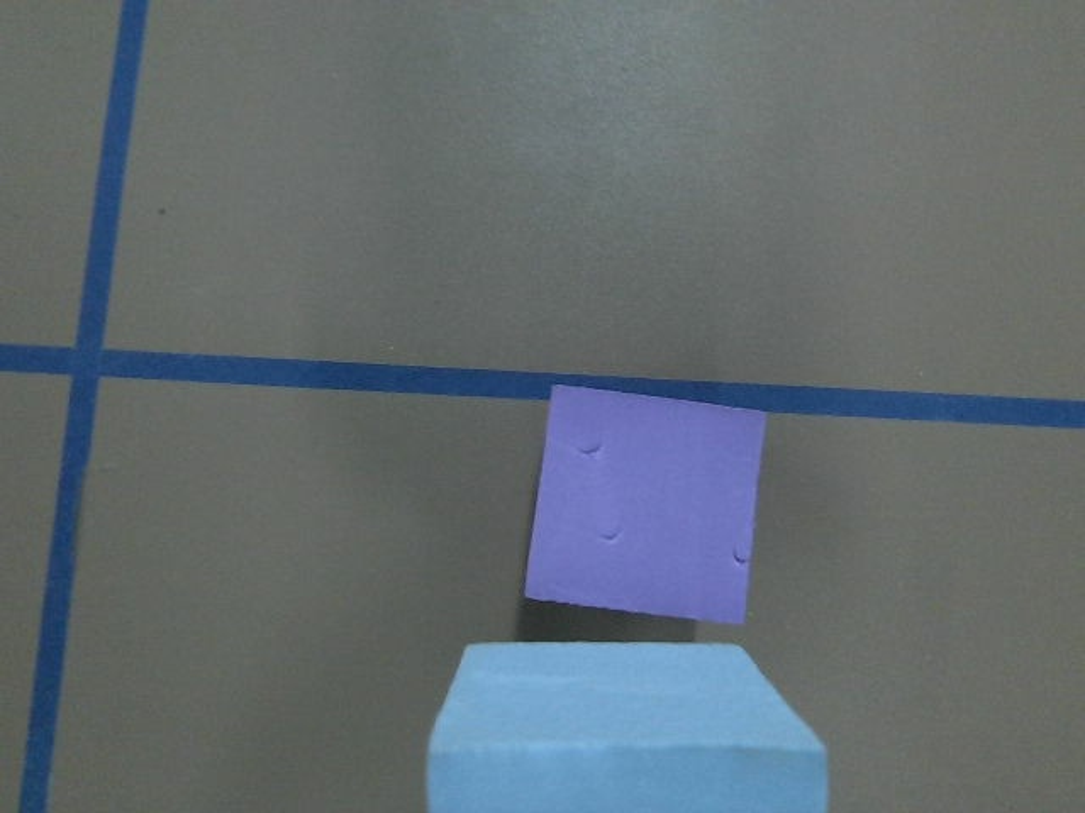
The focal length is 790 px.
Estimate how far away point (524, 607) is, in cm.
27.3
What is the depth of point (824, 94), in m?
0.29
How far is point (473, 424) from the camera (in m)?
0.28
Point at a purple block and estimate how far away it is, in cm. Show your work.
Pixel: (646, 503)
Edge pixels: (539, 490), (752, 518)
Apparent size = √((752 - 539)² + (518 - 490)²) = 215 px
Actual size ≈ 6.0 cm
Depth = focal length × actual size / apparent size = 790 × 6.0 / 215 = 22.0 cm
